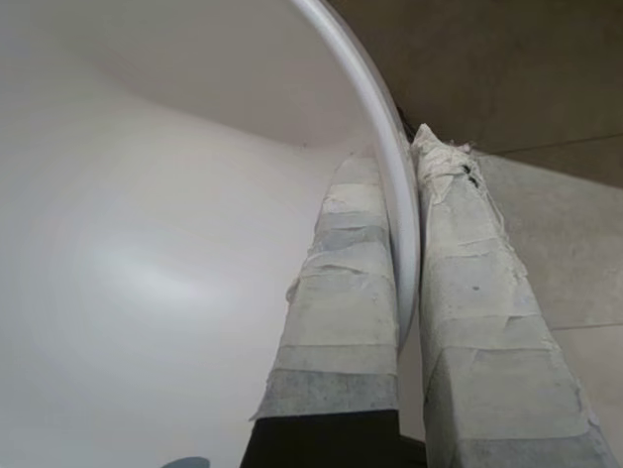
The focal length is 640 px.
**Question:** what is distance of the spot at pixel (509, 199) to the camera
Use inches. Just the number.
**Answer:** 45.2

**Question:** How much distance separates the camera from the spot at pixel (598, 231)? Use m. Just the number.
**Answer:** 1.111

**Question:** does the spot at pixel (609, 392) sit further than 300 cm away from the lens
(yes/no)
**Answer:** No.

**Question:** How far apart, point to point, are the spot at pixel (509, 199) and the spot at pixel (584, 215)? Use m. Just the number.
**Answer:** 0.134

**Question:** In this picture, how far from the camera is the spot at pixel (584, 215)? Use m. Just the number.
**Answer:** 1.113

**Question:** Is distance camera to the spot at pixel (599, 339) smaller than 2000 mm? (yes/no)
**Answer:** Yes.

